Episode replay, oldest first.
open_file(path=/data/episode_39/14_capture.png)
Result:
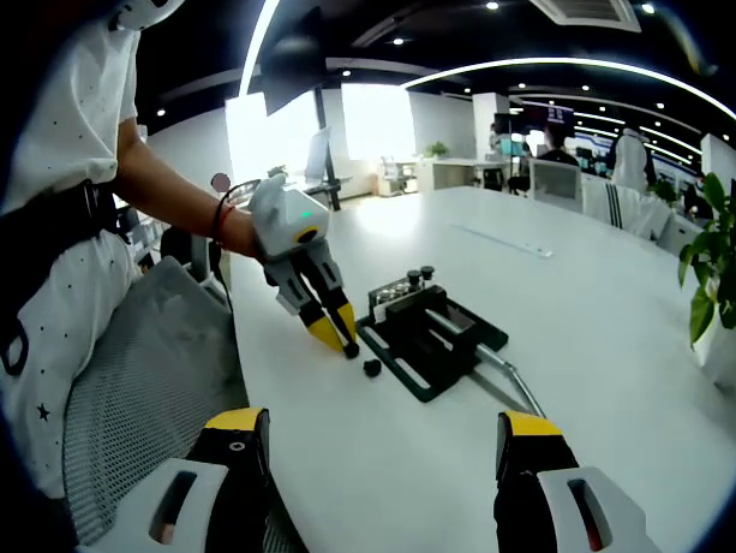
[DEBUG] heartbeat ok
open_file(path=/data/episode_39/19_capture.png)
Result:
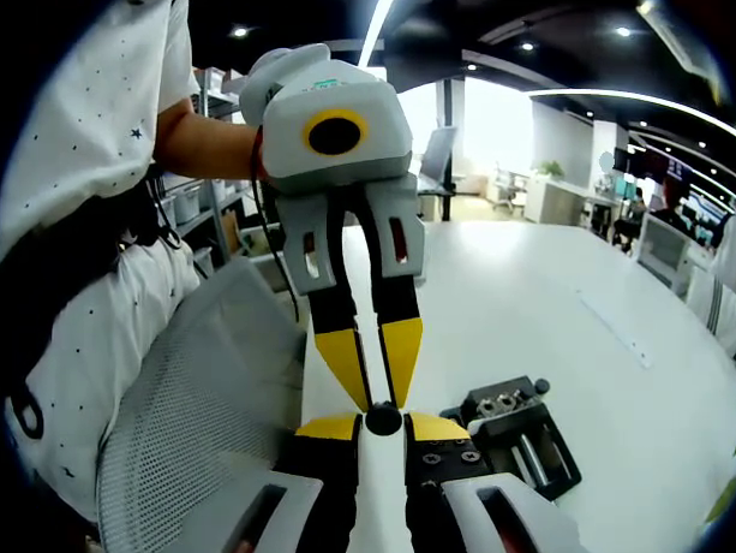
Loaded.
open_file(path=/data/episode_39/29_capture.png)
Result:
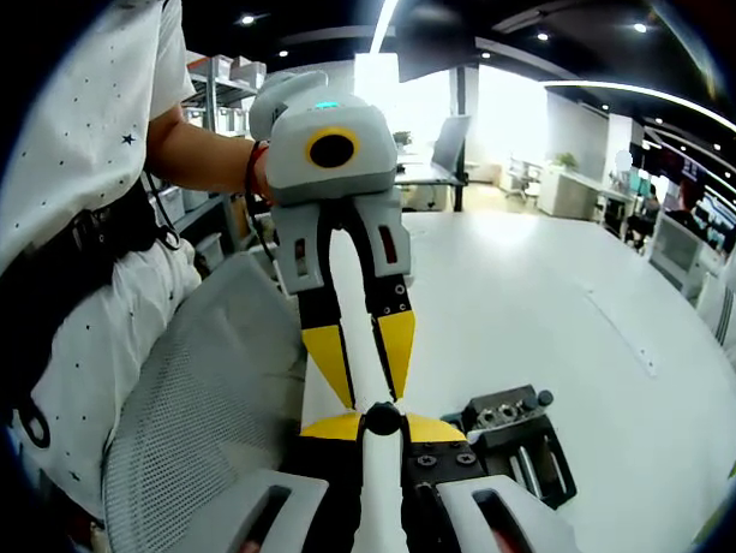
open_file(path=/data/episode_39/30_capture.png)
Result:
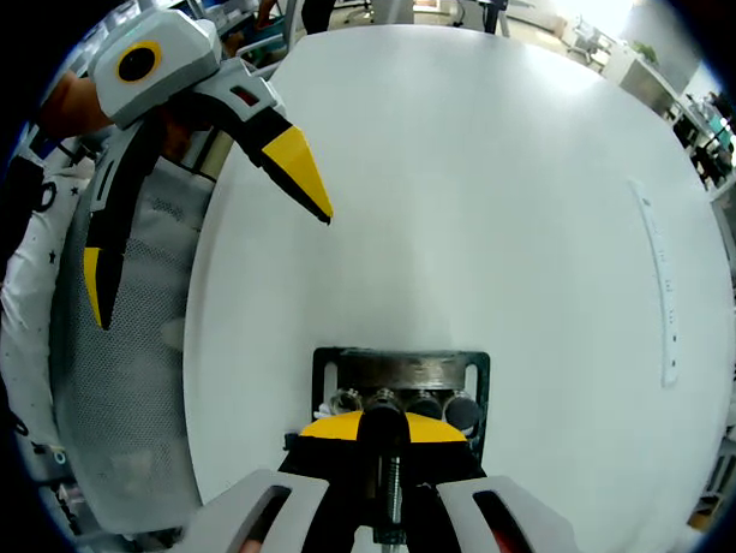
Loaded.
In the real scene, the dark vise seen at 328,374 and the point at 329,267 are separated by 89 millimetres, point to point.
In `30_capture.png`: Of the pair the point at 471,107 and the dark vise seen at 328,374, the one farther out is the point at 471,107.
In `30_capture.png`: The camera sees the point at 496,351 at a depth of 181 millimetres.
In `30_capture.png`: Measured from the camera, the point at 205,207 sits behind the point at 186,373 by 60 millimetres.
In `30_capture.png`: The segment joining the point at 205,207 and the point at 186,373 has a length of 198 millimetres.
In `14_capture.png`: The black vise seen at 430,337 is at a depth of 268 millimetres.
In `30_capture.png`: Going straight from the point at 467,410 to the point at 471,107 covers 332 millimetres.
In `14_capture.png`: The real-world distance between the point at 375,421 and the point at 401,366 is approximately 72 millimetres.
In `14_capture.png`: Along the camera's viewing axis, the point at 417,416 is 209 millimetres out.
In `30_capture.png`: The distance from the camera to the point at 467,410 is 117 millimetres.
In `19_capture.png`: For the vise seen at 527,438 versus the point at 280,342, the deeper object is the point at 280,342.
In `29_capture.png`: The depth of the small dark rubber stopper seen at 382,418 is 109 millimetres.
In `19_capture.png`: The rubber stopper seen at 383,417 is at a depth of 116 millimetres.
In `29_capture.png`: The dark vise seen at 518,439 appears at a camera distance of 179 millimetres.
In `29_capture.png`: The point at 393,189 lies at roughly 168 millimetres from the camera.
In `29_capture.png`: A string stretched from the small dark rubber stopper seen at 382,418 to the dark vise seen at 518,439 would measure 179 millimetres.
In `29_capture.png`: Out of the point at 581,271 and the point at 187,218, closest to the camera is the point at 581,271.
